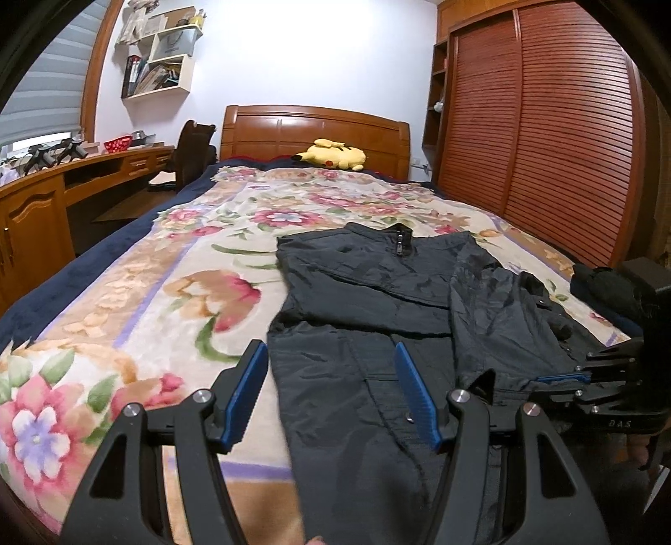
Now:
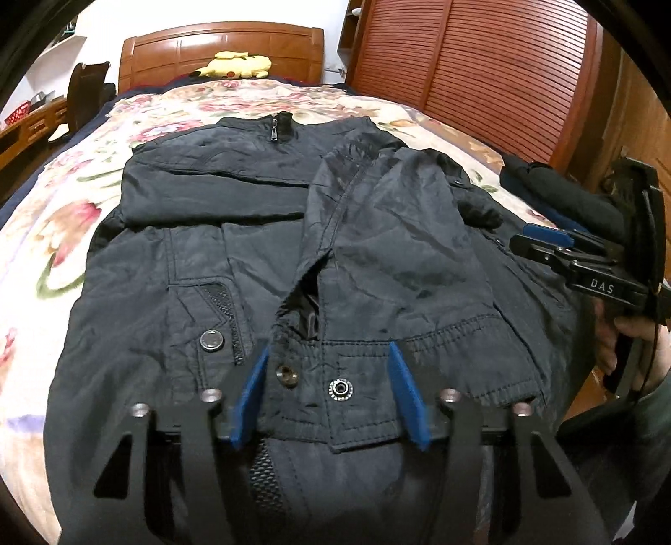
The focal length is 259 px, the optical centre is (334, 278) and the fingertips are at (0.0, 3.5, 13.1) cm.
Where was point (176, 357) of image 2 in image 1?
[393, 427]
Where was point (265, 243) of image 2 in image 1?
[427, 355]
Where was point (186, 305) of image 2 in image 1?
[386, 393]
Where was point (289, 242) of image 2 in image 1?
[444, 357]
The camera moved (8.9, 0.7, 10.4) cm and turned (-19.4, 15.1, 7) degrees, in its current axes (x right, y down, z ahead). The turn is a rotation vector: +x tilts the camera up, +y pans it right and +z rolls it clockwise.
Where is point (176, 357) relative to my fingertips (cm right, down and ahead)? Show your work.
Same point in image 1: (393, 427)
Lens distortion: too large to triangulate
Depth by eye ≈ 11.3 cm
Right of the camera ≈ -8.3 cm
Down from the camera ≈ 4.1 cm
Offset = (right, down, depth) - fingertips = (-8.3, 4.1, 11.3) - (0.0, 3.5, 13.1) = (-8.3, 0.6, -1.8) cm
If I closed now, would that point be between the fingertips? no
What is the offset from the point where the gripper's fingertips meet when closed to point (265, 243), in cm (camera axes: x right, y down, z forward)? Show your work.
Same point in image 1: (427, 355)
Lens distortion: too large to triangulate
Depth by eye ≈ 19.6 cm
Right of the camera ≈ -5.4 cm
Down from the camera ≈ -2.7 cm
Offset = (right, down, depth) - fingertips = (-5.4, -2.7, 19.6) - (0.0, 3.5, 13.1) = (-5.4, -6.2, 6.5) cm
If I closed now, would that point be between the fingertips? no
